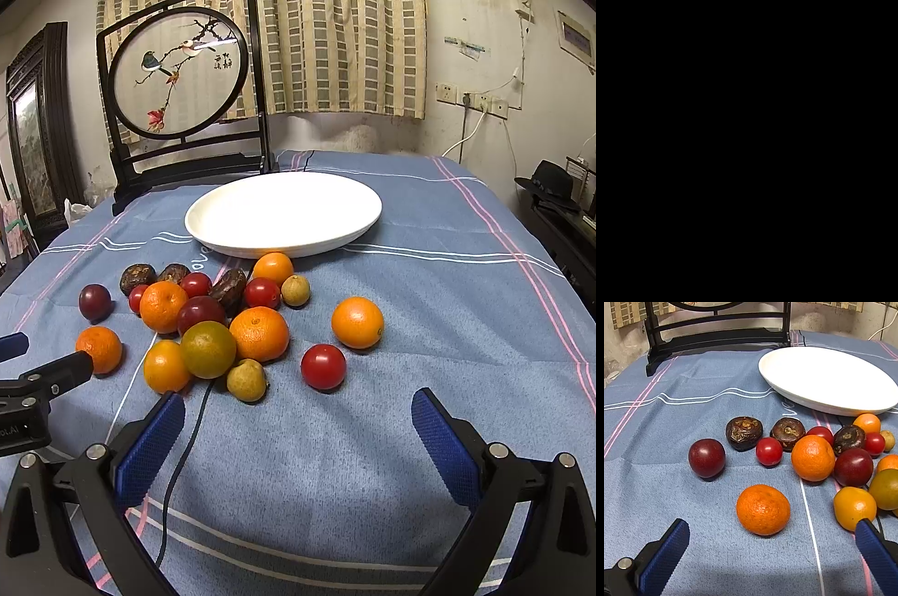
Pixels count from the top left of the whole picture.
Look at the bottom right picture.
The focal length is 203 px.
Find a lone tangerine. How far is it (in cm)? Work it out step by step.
Location: (762, 510)
Edge pixels: (738, 498), (787, 522)
Span in the image = sqrt((787 - 738)^2 + (522 - 498)^2) = 55 px
Physical span: about 4.3 cm
Depth = focal length * physical span / span in the image = 203 * 4.3 / 55 = 15.9 cm
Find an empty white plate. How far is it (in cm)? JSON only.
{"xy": [828, 379], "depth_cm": 35.0}
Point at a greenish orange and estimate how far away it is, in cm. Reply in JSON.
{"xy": [889, 489], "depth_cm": 15.2}
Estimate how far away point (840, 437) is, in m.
0.224
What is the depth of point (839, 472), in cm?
19.1
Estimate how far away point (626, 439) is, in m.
0.240
